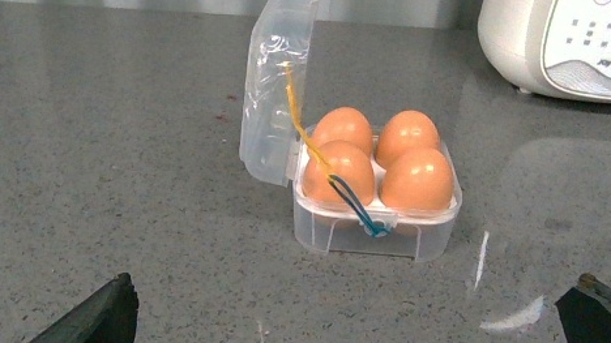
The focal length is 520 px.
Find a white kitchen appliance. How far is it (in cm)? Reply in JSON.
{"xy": [599, 12], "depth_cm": 45.8}
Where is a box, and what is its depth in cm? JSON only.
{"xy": [272, 150], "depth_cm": 29.5}
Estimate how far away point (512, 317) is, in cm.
27.9
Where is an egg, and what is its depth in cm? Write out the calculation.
Location: (409, 131)
Opposite edges: (376, 148), (433, 124)
Size in pixels = √((433 - 376)² + (148 - 124)²) = 62 px
Actual size ≈ 3.9 cm
Depth = focal length × actual size / size in pixels = 520 × 3.9 / 62 = 32.7 cm
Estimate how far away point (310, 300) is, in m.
0.283
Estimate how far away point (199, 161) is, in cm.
39.8
